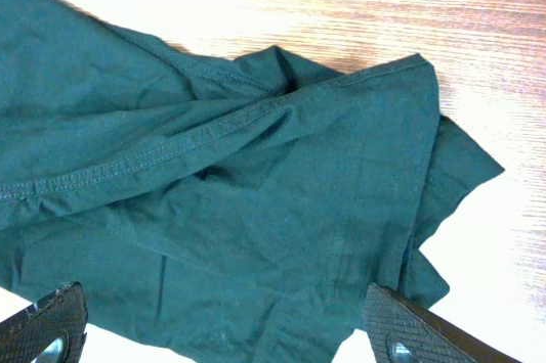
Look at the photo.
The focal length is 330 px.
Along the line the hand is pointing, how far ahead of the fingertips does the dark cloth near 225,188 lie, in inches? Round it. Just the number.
6
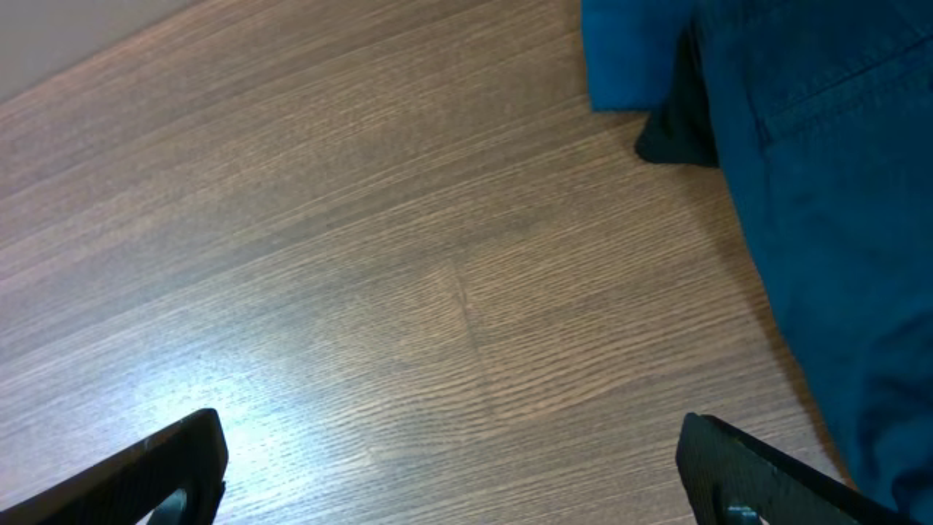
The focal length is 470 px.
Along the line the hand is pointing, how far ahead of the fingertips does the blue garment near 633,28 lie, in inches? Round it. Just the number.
9
